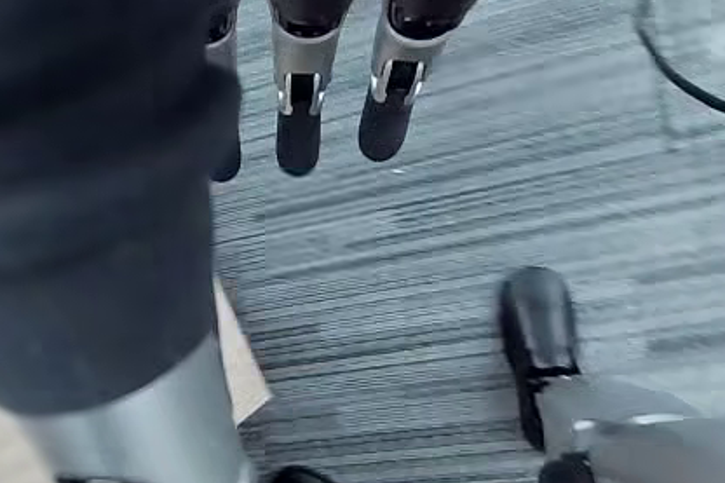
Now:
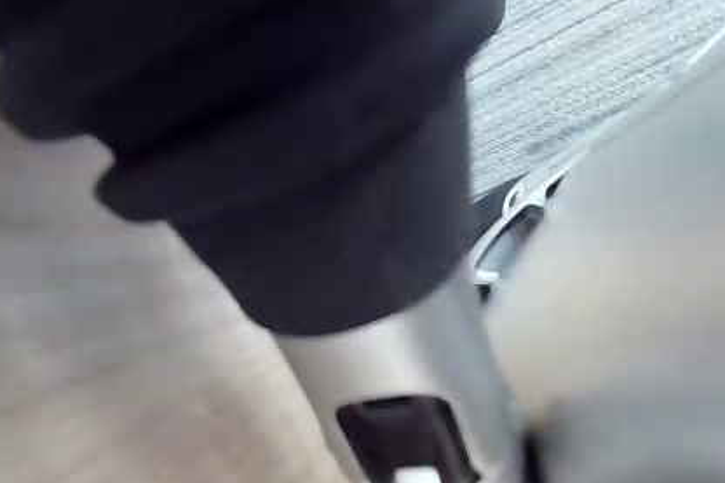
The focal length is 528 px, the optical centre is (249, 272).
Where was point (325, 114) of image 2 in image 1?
moved
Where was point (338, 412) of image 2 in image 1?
on the gripper
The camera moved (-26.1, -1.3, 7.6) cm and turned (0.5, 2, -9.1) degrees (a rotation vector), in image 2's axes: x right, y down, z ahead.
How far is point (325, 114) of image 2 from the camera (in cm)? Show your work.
In image 1: it moved, so can't triangulate
Estimated depth: about 5.3 cm
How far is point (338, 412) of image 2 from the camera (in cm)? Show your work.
In image 1: it moves with the camera, so can't triangulate
Estimated depth: about 7.8 cm
